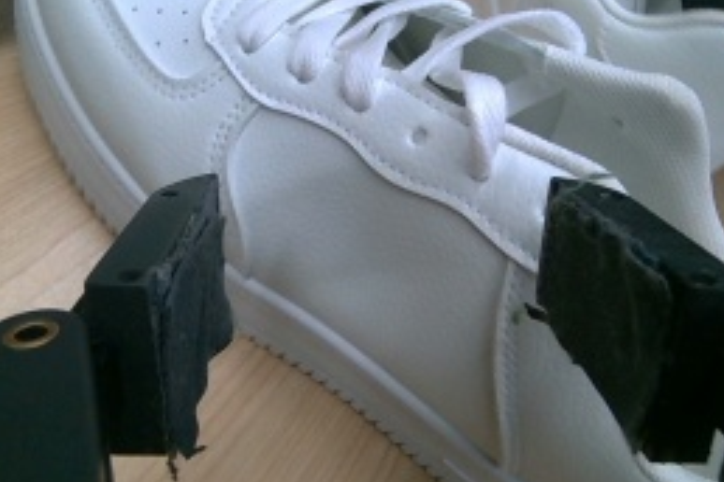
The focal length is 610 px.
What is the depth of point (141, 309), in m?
0.072
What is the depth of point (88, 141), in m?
0.170
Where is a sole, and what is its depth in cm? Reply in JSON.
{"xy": [276, 323], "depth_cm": 17.0}
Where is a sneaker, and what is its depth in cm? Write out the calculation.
Position in the image: (234, 57)
Edges: (284, 351), (551, 12)
Span in the image = sqrt((551 - 284)^2 + (351 - 12)^2) = 432 px
Real span ≈ 11.5 cm
Depth = focal length * real span / span in the image = 610 * 11.5 / 432 = 16.2 cm
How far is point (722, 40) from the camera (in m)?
0.202
